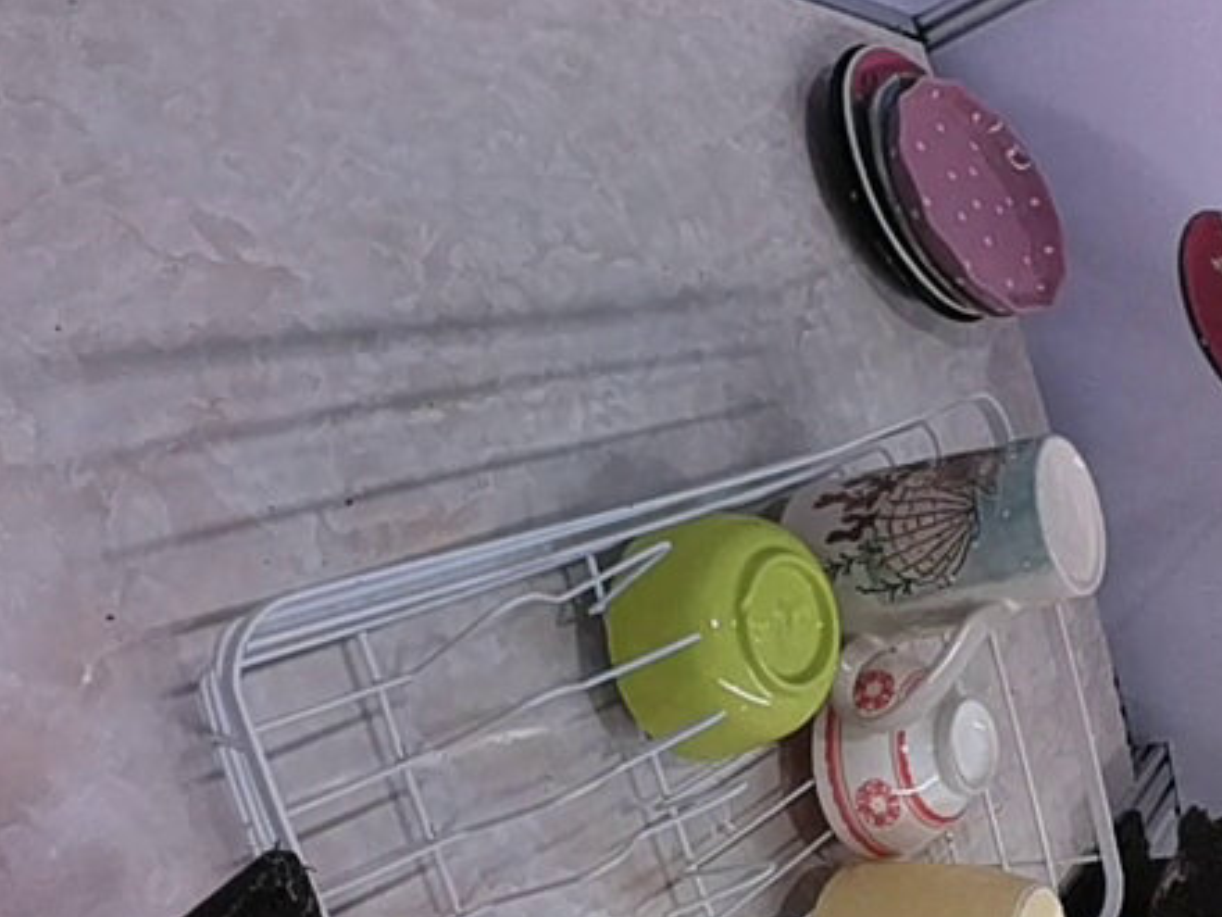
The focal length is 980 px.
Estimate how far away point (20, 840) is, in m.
0.229
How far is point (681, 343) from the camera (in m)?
0.505
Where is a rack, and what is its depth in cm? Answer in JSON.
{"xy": [565, 904], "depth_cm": 36.6}
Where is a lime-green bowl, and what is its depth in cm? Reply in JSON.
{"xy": [737, 584], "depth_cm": 38.8}
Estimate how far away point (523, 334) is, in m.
0.432
